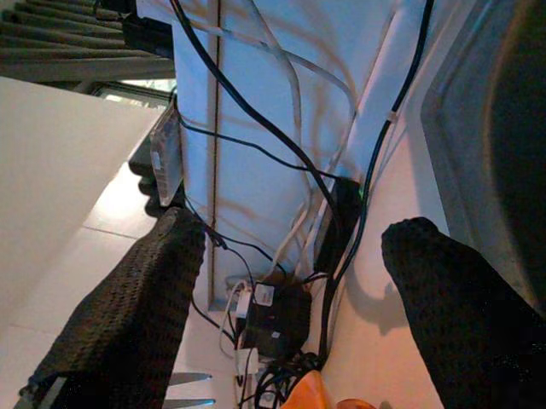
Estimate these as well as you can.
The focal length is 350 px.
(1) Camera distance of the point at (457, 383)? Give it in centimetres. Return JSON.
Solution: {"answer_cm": 6.7}
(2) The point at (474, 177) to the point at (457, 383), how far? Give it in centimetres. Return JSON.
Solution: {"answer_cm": 16.0}
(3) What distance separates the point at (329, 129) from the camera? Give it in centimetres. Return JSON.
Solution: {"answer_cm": 39.9}
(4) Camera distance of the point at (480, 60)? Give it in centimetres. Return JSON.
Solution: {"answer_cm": 21.5}
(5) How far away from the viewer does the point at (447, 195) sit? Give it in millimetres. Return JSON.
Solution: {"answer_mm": 216}
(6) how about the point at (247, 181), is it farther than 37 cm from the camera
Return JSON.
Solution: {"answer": true}
